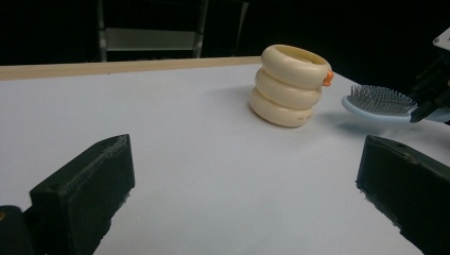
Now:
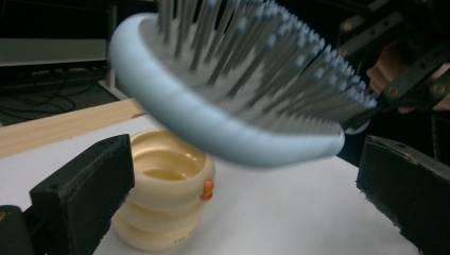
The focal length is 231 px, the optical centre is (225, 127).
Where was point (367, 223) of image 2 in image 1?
out of view
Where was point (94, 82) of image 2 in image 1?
hidden
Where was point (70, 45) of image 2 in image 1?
[169, 35]
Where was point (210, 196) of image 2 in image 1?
[329, 84]
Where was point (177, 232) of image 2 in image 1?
[300, 111]
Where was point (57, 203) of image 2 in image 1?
on the gripper
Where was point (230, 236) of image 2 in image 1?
[333, 134]
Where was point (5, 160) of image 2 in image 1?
[178, 70]
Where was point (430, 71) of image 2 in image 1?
out of view
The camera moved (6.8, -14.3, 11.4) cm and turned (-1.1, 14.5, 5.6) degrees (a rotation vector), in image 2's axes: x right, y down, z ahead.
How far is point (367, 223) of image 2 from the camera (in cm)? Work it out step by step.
In image 1: out of view, so can't triangulate
Depth by eye ≈ 37.0 cm
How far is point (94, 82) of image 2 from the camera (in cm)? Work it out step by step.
In image 1: hidden, so can't triangulate
Depth by eye ≈ 183.3 cm
